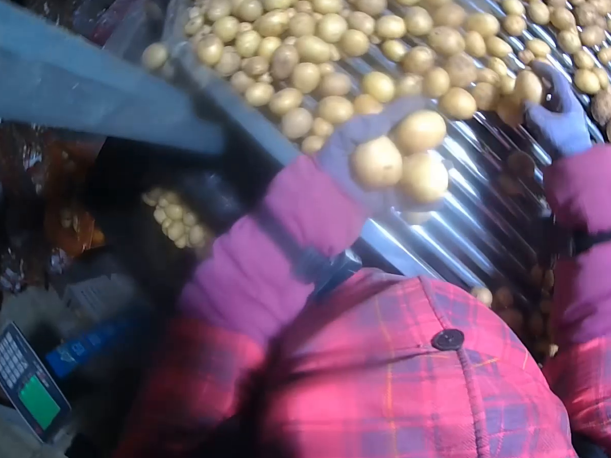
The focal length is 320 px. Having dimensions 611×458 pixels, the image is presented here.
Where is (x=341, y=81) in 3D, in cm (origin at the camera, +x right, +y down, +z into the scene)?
(4.2, -19.3, 38.0)

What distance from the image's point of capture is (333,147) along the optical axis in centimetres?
27.4

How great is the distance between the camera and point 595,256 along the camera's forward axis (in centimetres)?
20.4

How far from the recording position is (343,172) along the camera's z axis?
281 mm

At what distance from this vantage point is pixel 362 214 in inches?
11.66

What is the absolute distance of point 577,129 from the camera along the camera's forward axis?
21.8 centimetres

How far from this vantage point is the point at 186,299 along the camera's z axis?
0.926ft

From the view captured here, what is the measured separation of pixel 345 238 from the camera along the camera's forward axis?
30.2 centimetres

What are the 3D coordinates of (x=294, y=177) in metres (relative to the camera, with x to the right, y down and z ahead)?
(-0.010, -0.047, 0.283)

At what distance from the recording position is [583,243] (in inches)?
8.56

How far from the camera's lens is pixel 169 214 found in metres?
0.791

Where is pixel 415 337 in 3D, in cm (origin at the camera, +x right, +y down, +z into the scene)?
(6.9, 7.4, 19.0)

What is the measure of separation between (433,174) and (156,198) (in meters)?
0.763
